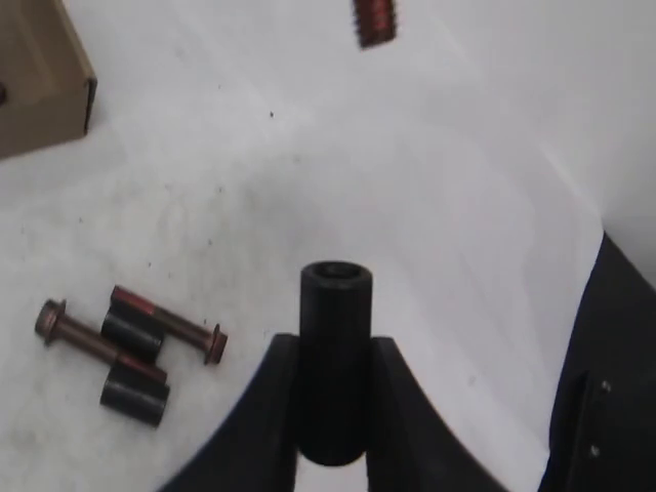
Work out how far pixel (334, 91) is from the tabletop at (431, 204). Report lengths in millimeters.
121 millimeters.

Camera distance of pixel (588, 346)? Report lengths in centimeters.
39.1 centimeters.

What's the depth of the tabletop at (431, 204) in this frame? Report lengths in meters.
0.402 meters.

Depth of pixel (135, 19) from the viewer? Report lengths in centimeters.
35.3 centimeters.

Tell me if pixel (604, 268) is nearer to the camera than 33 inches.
Yes.

